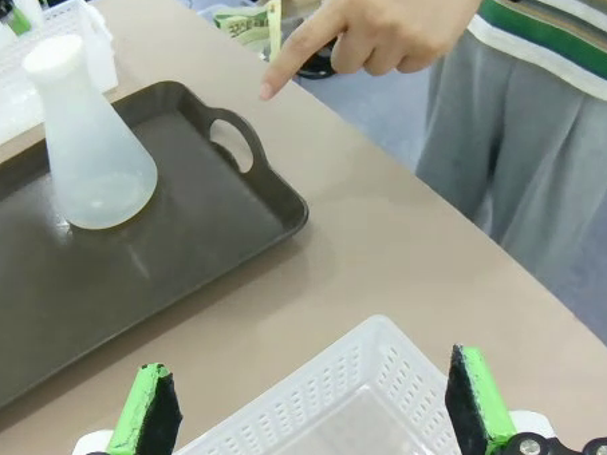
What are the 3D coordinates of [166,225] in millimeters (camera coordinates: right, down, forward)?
(-126, -3, 435)

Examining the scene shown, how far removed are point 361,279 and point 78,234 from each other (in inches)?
10.58

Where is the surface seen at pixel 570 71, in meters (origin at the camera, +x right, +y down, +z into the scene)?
(0.308, -0.185, 0.485)

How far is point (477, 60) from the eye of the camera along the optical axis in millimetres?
589

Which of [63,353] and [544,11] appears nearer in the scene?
[63,353]

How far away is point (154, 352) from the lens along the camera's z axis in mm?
359

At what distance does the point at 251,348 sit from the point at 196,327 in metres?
0.049

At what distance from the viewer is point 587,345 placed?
0.344 m

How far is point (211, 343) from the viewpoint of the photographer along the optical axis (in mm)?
364

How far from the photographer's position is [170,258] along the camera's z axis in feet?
1.350

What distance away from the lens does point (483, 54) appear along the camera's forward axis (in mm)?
578

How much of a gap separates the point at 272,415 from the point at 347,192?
23.7 centimetres

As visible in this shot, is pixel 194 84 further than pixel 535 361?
Yes

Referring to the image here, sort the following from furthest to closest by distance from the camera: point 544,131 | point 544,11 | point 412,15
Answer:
point 544,131
point 544,11
point 412,15

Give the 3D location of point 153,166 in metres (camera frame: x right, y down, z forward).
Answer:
(-0.145, -0.060, 0.454)

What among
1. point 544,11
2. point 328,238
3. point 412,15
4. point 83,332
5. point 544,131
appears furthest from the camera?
point 544,131

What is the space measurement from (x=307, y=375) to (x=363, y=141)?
0.959 feet

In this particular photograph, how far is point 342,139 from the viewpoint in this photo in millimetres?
503

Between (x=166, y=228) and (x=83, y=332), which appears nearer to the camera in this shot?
(x=83, y=332)

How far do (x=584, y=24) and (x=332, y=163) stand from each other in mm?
322

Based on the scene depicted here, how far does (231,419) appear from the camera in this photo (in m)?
0.255

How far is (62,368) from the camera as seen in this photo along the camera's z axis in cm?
32.4

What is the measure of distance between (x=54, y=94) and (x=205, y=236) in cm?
18.0
